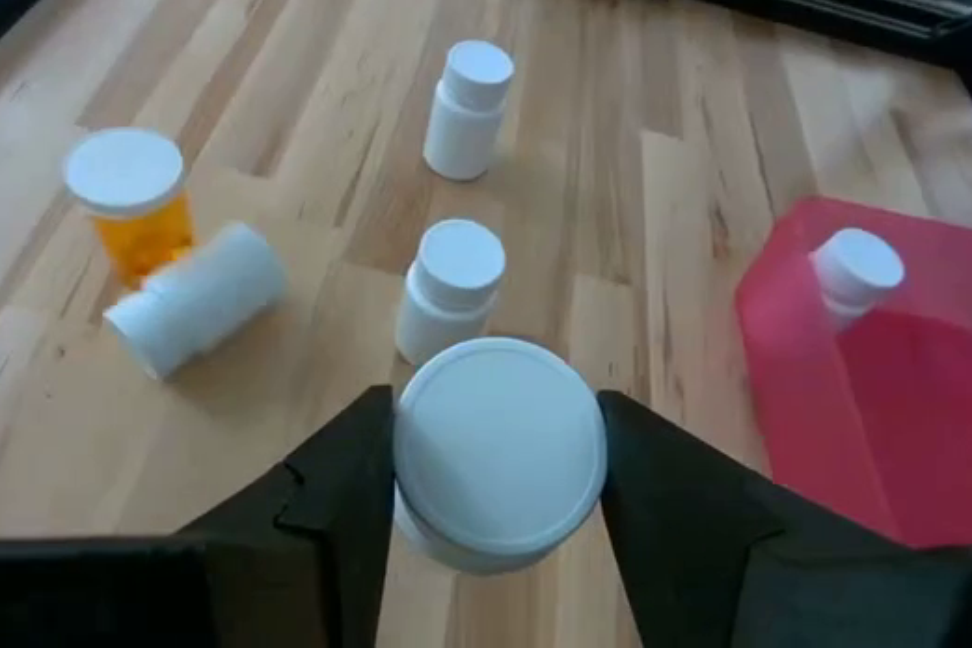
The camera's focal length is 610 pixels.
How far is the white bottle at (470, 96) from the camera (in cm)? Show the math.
Actual size ≈ 7.7 cm
Edges: (451, 178), (484, 41)
Size in pixels = √((484 − 451)² + (178 − 41)²) = 141 px
Depth = focal length × actual size ÷ size in pixels = 610 × 7.7 ÷ 141 = 33.3 cm
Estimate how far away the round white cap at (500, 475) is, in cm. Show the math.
Actual size ≈ 3.4 cm
Edges: (500, 339), (500, 555)
Size in pixels = 555 − 339 = 216 px
Depth = focal length × actual size ÷ size in pixels = 610 × 3.4 ÷ 216 = 9.6 cm
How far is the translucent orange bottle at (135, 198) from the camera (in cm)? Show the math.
Actual size ≈ 4.1 cm
Edges: (94, 222), (183, 171)
Size in pixels = √((183 − 94)² + (222 − 171)²) = 103 px
Depth = focal length × actual size ÷ size in pixels = 610 × 4.1 ÷ 103 = 24.3 cm
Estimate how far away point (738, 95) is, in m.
0.471
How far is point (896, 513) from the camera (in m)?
0.298
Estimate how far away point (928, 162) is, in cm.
47.1
